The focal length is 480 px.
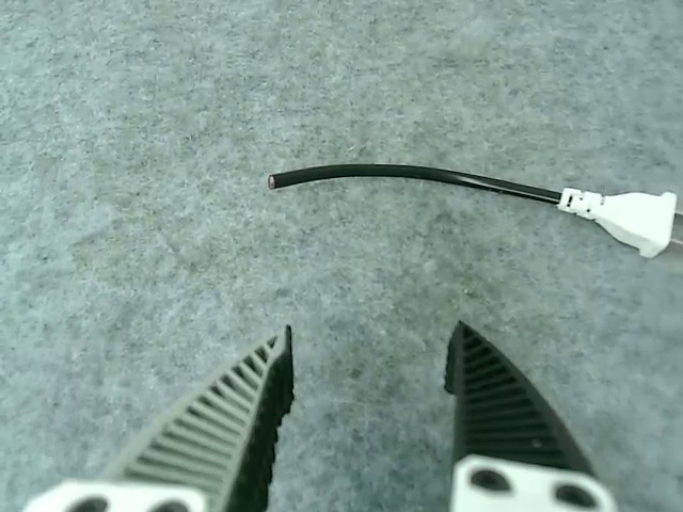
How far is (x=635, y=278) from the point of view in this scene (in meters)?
0.181

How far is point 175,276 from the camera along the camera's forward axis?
0.191 meters

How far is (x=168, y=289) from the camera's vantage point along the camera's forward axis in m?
0.188

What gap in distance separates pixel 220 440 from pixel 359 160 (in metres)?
0.149

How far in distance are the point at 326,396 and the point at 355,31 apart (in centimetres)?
18.6

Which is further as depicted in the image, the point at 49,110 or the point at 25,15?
the point at 25,15

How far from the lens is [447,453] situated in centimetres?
15.7

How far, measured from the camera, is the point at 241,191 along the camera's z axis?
0.208m

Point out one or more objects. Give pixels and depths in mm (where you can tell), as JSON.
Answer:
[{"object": "loose plug", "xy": [631, 216], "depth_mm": 181}, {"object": "short black cord", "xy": [427, 173]}]

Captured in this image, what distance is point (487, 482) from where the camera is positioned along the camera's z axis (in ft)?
0.254

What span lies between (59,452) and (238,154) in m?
0.134

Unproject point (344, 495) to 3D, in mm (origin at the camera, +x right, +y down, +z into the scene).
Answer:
(2, 76, 153)

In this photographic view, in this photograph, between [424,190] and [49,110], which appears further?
[49,110]

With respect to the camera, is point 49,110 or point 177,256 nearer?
point 177,256

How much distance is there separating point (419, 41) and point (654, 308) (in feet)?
0.536

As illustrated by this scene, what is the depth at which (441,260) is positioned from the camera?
0.188 metres

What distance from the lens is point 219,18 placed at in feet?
0.854

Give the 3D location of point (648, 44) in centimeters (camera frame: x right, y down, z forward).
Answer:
(15.3, -10.4, 23.7)
